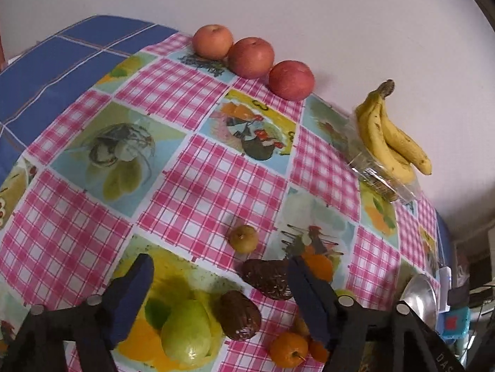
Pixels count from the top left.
In the camera image, which way should you not move to go from the green guava toward the orange at (288, 350), left or right?
left
If a plate must go to the right of both the orange at (288, 350) and the green guava in the image, which one must it go beside, the orange at (288, 350) or the green guava?
the orange
